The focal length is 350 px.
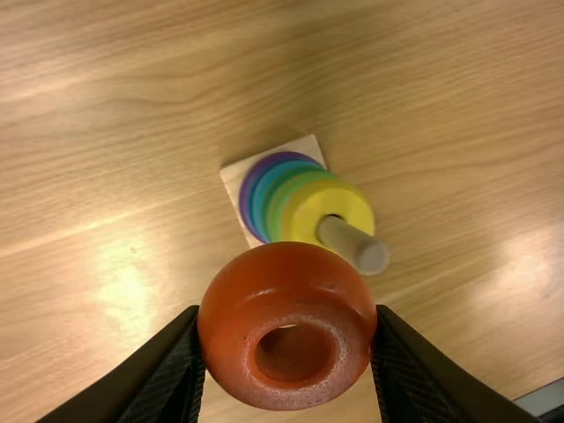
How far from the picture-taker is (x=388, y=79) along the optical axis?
310 mm

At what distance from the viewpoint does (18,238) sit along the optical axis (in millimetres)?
266

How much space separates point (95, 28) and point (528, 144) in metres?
0.41

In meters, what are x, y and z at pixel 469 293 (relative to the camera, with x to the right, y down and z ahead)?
(0.197, 0.090, 0.367)

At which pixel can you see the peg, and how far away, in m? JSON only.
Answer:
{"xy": [355, 246], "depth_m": 0.129}

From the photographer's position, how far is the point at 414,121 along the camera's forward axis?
0.32m

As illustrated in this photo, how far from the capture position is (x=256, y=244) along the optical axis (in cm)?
28.6

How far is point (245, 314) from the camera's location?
73 mm

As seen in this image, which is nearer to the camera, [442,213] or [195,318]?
[195,318]

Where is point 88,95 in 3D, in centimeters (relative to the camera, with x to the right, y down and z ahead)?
(-15.0, -8.7, 26.0)

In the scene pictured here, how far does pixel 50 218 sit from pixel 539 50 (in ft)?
1.55

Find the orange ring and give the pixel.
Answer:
[287,274]

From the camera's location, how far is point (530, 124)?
350mm

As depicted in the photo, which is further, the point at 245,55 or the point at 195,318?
the point at 245,55

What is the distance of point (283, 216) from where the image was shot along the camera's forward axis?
0.18 metres

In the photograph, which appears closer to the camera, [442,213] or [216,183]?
[216,183]

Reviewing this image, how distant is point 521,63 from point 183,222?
35.7 cm

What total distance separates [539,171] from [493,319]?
168mm

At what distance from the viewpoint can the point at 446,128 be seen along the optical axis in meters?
0.33

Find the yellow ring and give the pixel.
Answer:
(307, 207)
